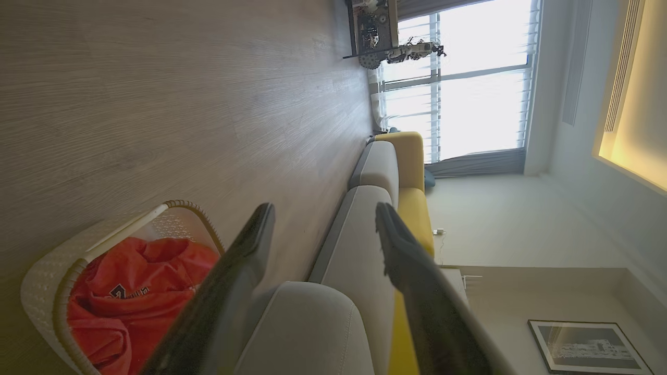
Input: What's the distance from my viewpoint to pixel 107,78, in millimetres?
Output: 428 millimetres
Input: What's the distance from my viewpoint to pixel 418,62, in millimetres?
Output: 3564 millimetres
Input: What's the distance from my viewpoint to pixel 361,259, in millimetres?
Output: 1162 millimetres
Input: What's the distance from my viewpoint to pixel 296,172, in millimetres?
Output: 1156 millimetres
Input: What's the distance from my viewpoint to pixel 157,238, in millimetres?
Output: 427 millimetres
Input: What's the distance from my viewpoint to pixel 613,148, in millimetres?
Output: 2643 millimetres
